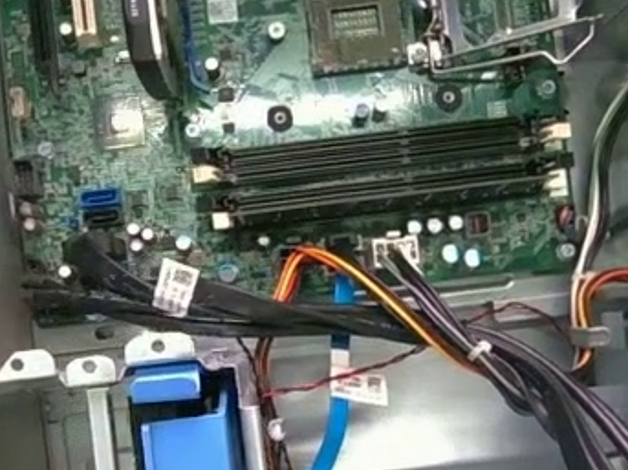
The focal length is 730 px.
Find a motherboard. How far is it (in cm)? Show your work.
Position in the image: (251, 74)
Edges: (6, 90), (563, 90)
Size in the image = 563 - 6 = 557 px
Real size ≈ 24.7 cm
Distance from the camera = focal length · real size / size in the image = 730 · 24.7 / 557 = 32.4 cm
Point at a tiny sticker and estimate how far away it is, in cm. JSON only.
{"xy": [178, 278], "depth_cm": 25.1}
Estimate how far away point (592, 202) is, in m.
0.315
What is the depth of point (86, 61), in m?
0.324
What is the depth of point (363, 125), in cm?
32.3
